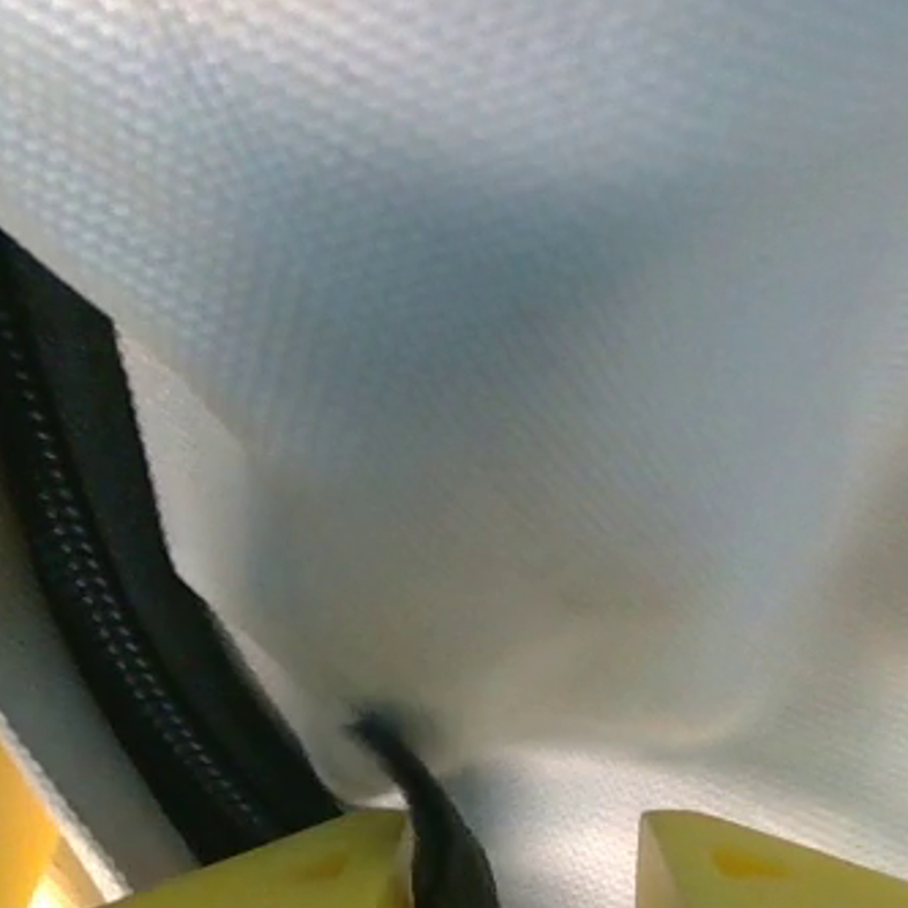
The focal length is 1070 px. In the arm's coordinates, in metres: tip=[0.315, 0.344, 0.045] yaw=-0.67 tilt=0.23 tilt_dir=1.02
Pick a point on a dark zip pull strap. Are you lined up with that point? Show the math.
Dark zip pull strap: at (448, 906)
Spot straight below the gripper: (530, 781)
Offset right in the image ≈ -0.007 m
Offset up in the image ≈ -0.001 m
Image right, in the arm's axes = (cos(yaw), sin(yaw)) = (cos(-0.67), sin(-0.67)) = (0.784, -0.621)
Image up, in the arm's axes = (-sin(yaw), cos(yaw)) = (0.621, 0.784)
Move = offset right × image right + offset up × image up = -0.007 × (0.784, -0.621) + (-0.001) × (0.621, 0.784) = (-0.006, 0.004) m
Goal = tip + move = (0.315, 0.344) + (-0.006, 0.004) = (0.309, 0.348) m
Distance to move = √((-0.006)² + 0.004²) = 0.007 m
Lined up (within 0.02 m)? 0.007 < 0.02, so yes
